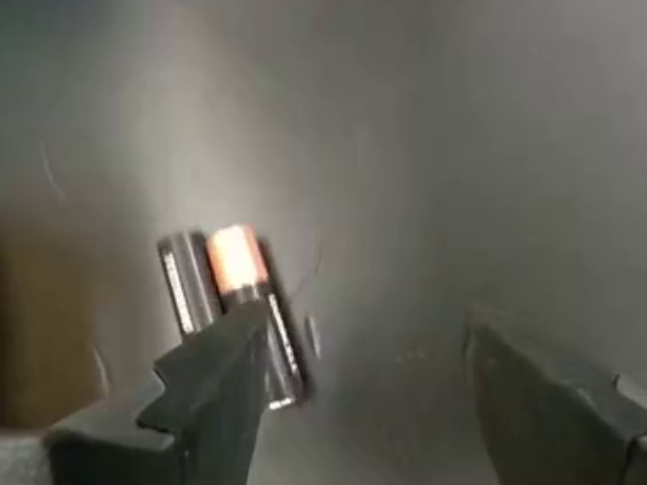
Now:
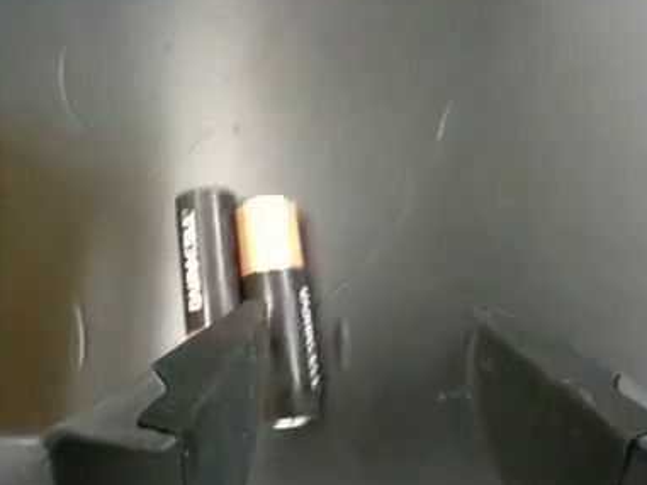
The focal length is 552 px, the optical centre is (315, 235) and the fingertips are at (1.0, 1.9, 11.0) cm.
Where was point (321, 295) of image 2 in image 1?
[287, 297]
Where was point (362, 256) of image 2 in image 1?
[315, 261]
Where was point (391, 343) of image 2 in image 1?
[352, 326]
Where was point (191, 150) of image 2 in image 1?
[161, 205]
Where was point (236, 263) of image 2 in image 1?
[214, 286]
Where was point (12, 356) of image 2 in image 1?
[49, 397]
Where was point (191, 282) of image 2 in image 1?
[181, 308]
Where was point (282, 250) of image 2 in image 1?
[248, 267]
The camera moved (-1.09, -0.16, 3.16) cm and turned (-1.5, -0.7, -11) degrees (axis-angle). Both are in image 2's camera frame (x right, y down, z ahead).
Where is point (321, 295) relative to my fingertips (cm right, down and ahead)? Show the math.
In image 1: (287, 297)
Lens distortion: small
Without the rotation = (287, 297) rotated by (1.5, 0.7, 11) degrees = (284, 277)
Disparity in x = 284 - 321 = -37 px
Pixels from centre = 284 - 315 = -31 px
Depth = (focal length × move right - pixels from centre × move ahead) / disparity = (552 × (-1.09) - (-31) × 3.16) / (-37) = (-601.68 - (-97.96)) / (-37) = -503.72 / (-37) = 13.6 cm
Right of the camera = (x - centre x) × depth / focal length = (321 - 315) × 13.6 / 552 = 0.1 cm
Down from the camera = (y - centre y) × depth / focal length = (295 - 235) × 13.6 / 552 = 1.5 cm
From the fingertips = (right, down, depth) - fingertips = (0.1, 1.5, 13.6) - (1.0, 1.9, 11.0) = (-0.9, -0.4, 2.6) cm
Is that point where the fingertips would close? no
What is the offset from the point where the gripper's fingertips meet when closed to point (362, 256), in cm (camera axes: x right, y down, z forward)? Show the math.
In image 1: (315, 261)
Lens distortion: small
Without the rotation = (315, 261) rotated by (1.5, 0.7, 11) degrees = (318, 247)
Disparity in x = 318 - 362 = -44 px
Pixels from centre = 318 - 315 = 3 px
Depth = (focal length × move right - pixels from centre × move ahead) / disparity = (552 × (-1.09) - 3 × 3.16) / (-44) = (-601.68 - 9.48) / (-44) = -611.16 / (-44) = 13.9 cm
Right of the camera = (x - centre x) × depth / focal length = (362 - 315) × 13.9 / 552 = 1.2 cm
Down from the camera = (y - centre y) × depth / focal length = (256 - 235) × 13.9 / 552 = 0.5 cm
From the fingertips = (right, down, depth) - fingertips = (1.2, 0.5, 13.9) - (1.0, 1.9, 11.0) = (0.2, -1.4, 2.9) cm
Is that point where the fingertips would close? no
